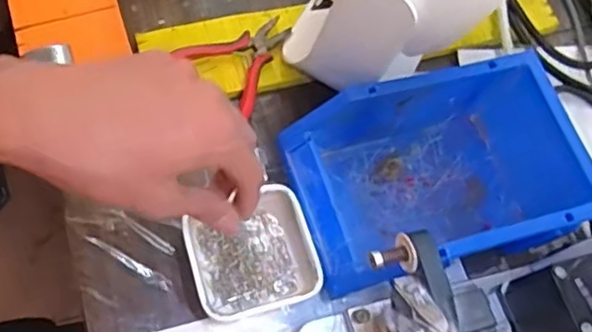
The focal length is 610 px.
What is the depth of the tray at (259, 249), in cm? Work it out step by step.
Opposite edges: (191, 274), (311, 234)
Real size ≈ 8.5 cm
Size in the image = sqrt((311 - 191)^2 + (274 - 234)^2) = 126 px
Distance from the camera = focal length * real size / size in the image = 610 * 8.5 / 126 = 41.2 cm
